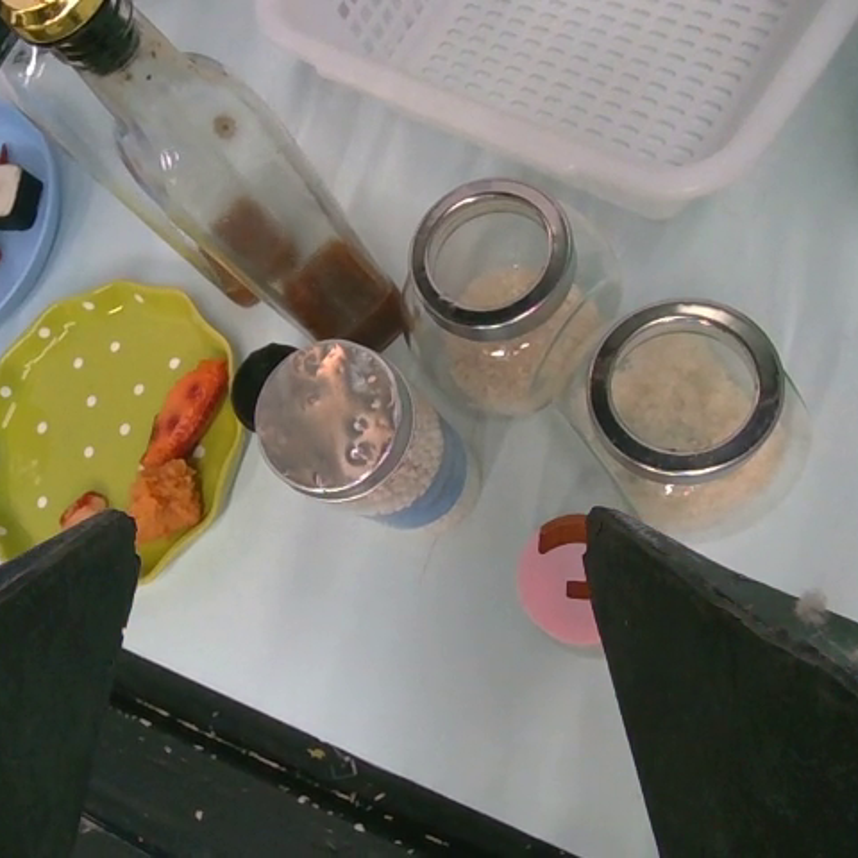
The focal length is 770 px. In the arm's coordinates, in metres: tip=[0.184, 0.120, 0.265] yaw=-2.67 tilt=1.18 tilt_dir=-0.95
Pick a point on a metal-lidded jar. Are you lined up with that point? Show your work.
Metal-lidded jar: at (685, 403)
Spot straight below the gripper: (537, 594)
Gap right in the picture ≈ 0.071 m
Gap up in the picture ≈ 0.062 m
Picture right, in the arm's axes = (cos(yaw), sin(yaw)) = (cos(-2.67), sin(-2.67)) = (-0.891, -0.454)
Picture up, in the arm's axes = (-sin(yaw), cos(yaw)) = (0.454, -0.891)
Move = gap right × picture right + gap up × picture up = 0.071 × (-0.891, -0.454) + 0.062 × (0.454, -0.891) = (-0.035, -0.087) m
New position = tip + move = (0.184, 0.120) + (-0.035, -0.087) = (0.149, 0.033) m
Distance to move = √((-0.035)² + (-0.087)²) = 0.094 m
Lined up (within 0.02 m)? 0.094 ≥ 0.02, so no
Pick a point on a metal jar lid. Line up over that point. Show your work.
Metal jar lid: at (490, 195)
Spot straight below the gripper: (537, 594)
Gap right in the picture ≈ 0.005 m (measured in the arm's xy plane; from this camera angle, the point appears left of the landing spot)
Gap up in the picture ≈ 0.159 m
Picture right, in the arm's axes = (cos(yaw), sin(yaw)) = (cos(-2.67), sin(-2.67)) = (-0.891, -0.454)
Picture up, in the arm's axes = (-sin(yaw), cos(yaw)) = (0.454, -0.891)
Move = gap right × picture right + gap up × picture up = 0.005 × (-0.891, -0.454) + 0.159 × (0.454, -0.891) = (0.068, -0.144) m
New position = tip + move = (0.184, 0.120) + (0.068, -0.144) = (0.252, -0.024) m
Distance to move = √(0.068² + (-0.144)²) = 0.159 m
Lined up already (within 0.02 m)? 0.159 ≥ 0.02, so no
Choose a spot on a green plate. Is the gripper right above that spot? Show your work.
Green plate: at (90, 370)
Spot straight below the gripper: (537, 594)
Gap right in the picture ≈ -0.271 m
Gap up in the picture ≈ 0.146 m
Picture right, in the arm's axes = (cos(yaw), sin(yaw)) = (cos(-2.67), sin(-2.67)) = (-0.891, -0.454)
Picture up, in the arm's axes = (-sin(yaw), cos(yaw)) = (0.454, -0.891)
Move = gap right × picture right + gap up × picture up = -0.271 × (-0.891, -0.454) + 0.146 × (0.454, -0.891) = (0.308, -0.007) m
New position = tip + move = (0.184, 0.120) + (0.308, -0.007) = (0.492, 0.113) m
Distance to move = √(0.308² + (-0.007)²) = 0.308 m
Lined up (within 0.02 m)? 0.308 ≥ 0.02, so no
